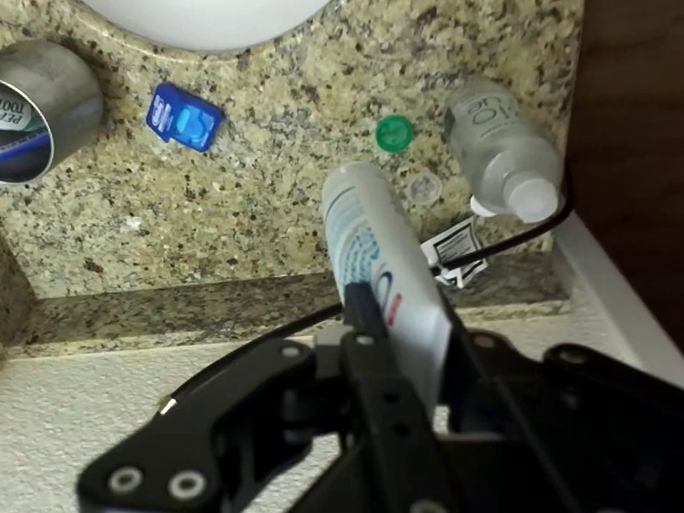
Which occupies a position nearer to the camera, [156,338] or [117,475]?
[117,475]

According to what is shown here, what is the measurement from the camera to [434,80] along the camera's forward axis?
1.418 ft

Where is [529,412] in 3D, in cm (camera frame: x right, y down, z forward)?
(3.4, 2.8, 9.7)

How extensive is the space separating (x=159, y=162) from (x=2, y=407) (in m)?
0.29

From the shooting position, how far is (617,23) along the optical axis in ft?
4.02

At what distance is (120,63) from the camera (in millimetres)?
432

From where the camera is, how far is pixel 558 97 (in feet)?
1.44

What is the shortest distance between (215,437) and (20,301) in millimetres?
568

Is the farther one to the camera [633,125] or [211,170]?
[633,125]

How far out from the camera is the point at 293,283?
54.1 centimetres

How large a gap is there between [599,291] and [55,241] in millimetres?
528

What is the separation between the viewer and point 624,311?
0.45 meters

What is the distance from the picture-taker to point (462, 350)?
0.436 feet

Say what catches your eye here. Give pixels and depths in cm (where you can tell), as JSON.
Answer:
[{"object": "clear bottle", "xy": [501, 149]}, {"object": "disc", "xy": [394, 134], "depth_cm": 45.5}, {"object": "worktop", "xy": [248, 213], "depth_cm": 51.1}]

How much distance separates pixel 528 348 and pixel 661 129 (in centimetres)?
118.2

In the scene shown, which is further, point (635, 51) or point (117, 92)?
point (635, 51)

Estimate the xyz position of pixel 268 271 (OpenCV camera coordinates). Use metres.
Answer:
(-0.079, 0.016, 0.551)

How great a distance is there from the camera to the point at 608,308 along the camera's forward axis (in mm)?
447
